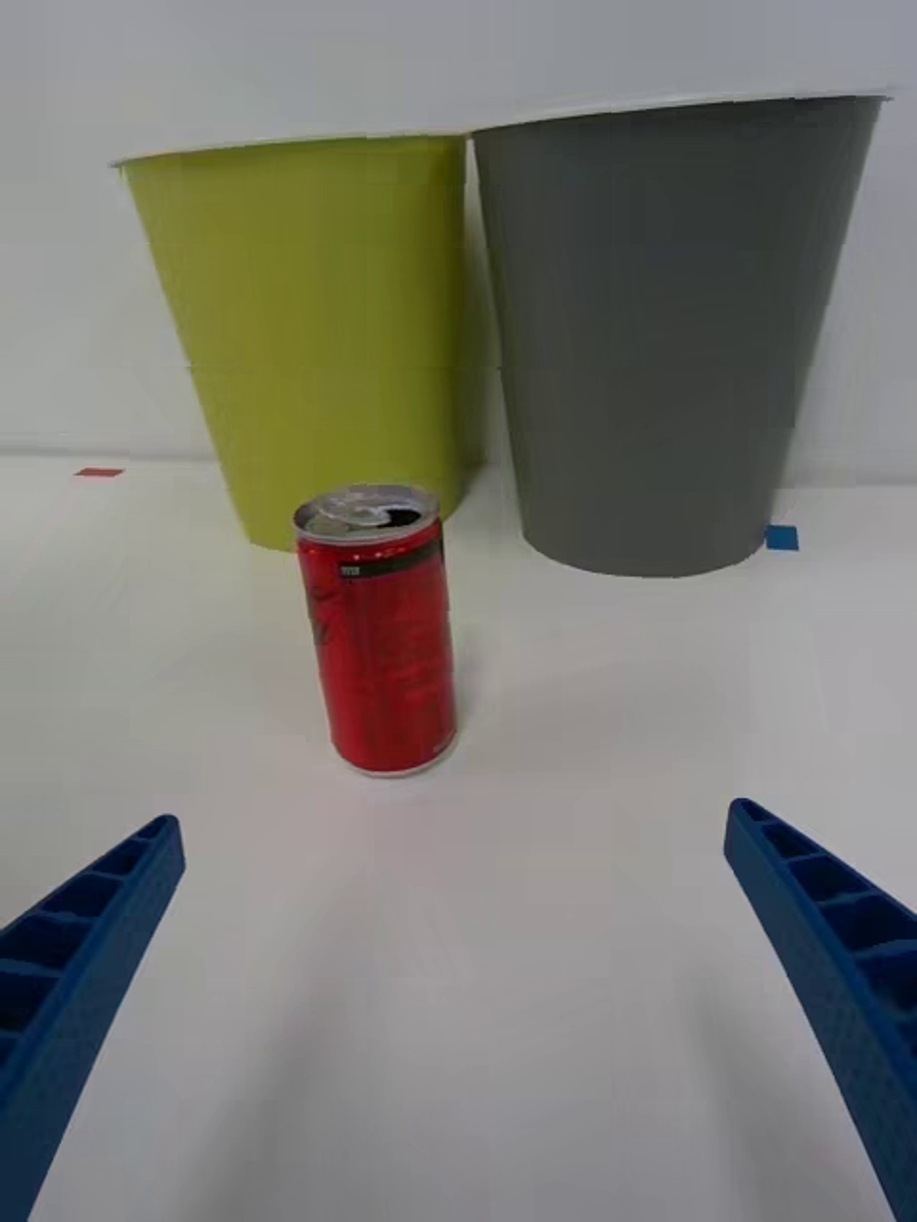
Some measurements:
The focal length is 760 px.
> I'm curious how long the red can is.
0.110 metres
> What's the grasp width for the red can?
0.047 metres
> The gray bin or the red can: which one is farther away from the camera?
the gray bin
